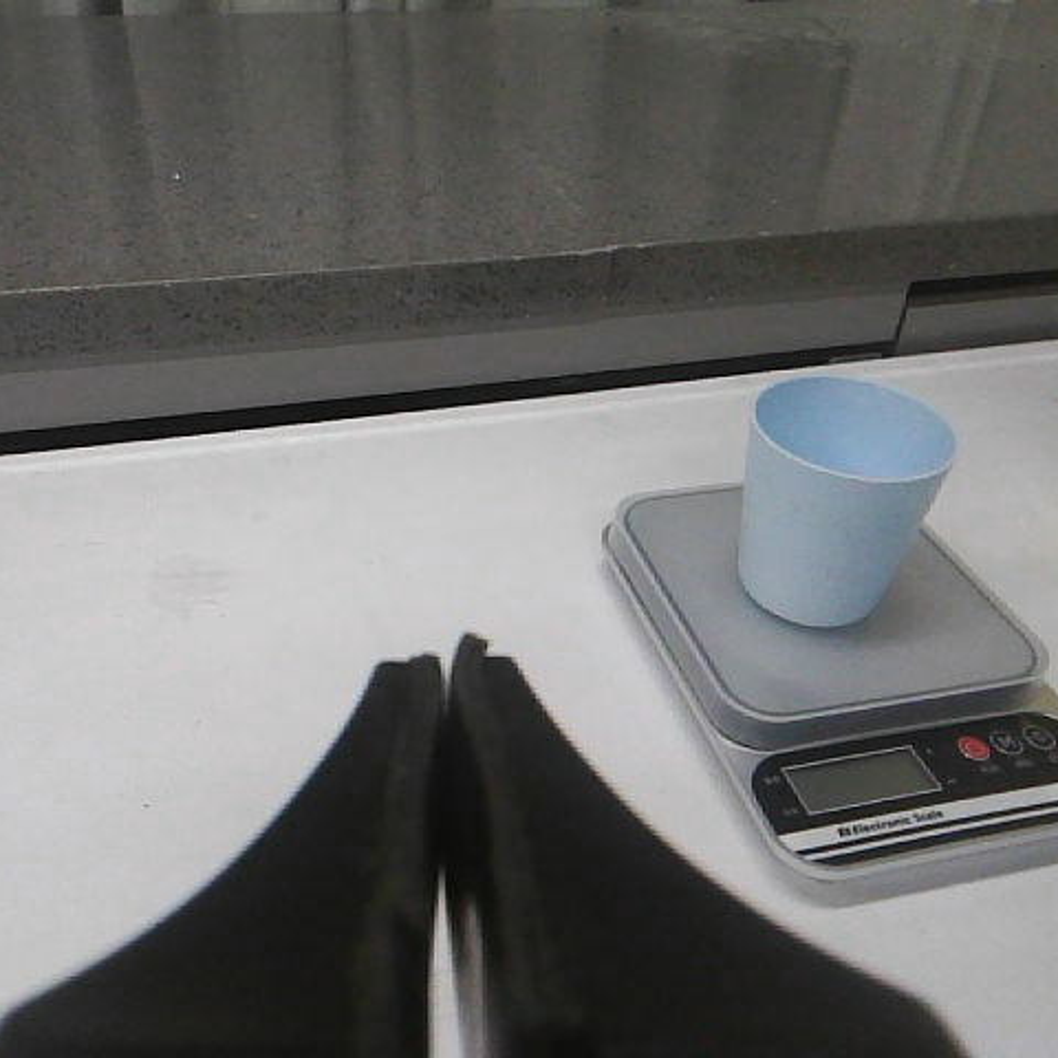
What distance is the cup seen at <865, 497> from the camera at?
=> 0.390 meters
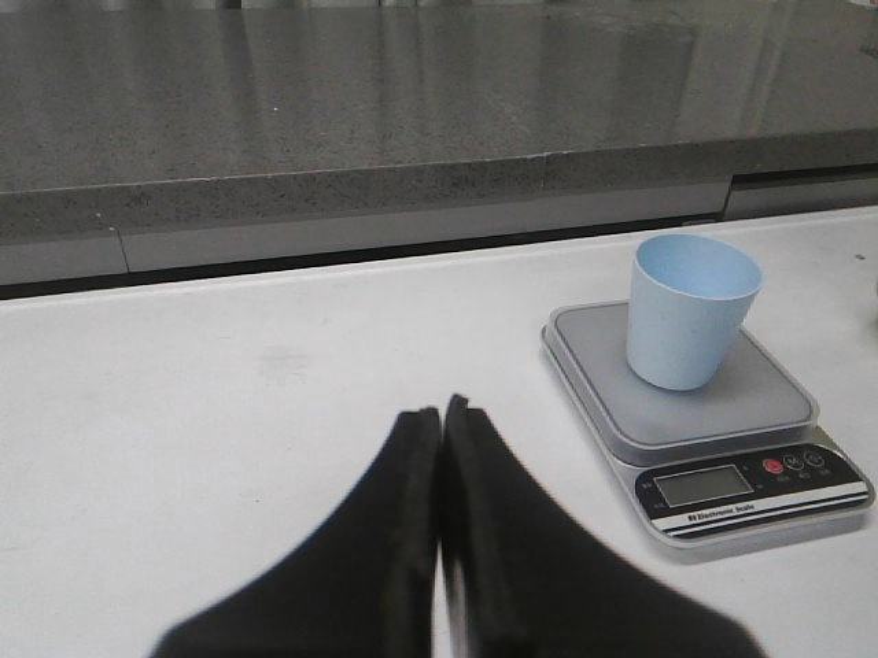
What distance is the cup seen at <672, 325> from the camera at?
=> 0.405 meters
